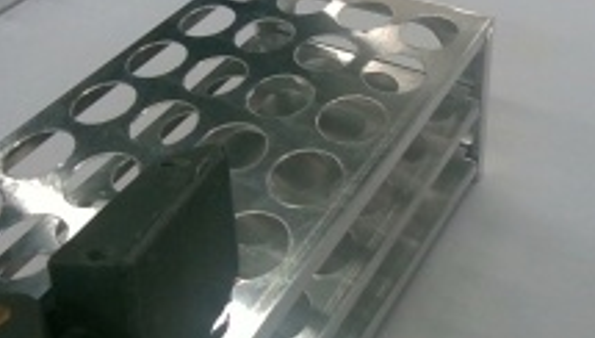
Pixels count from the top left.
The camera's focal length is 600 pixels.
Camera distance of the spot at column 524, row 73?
About 28.0 cm
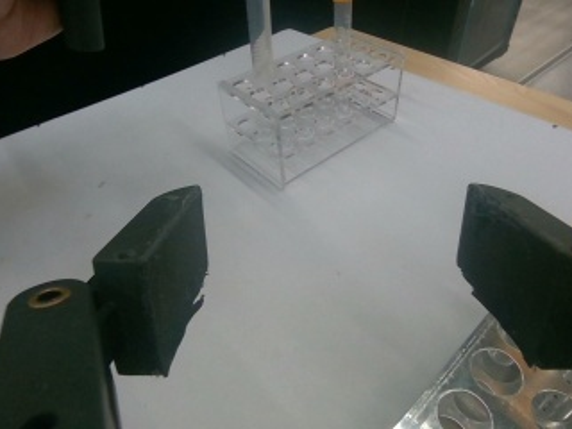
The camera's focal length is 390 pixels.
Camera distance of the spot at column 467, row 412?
About 13.6 cm
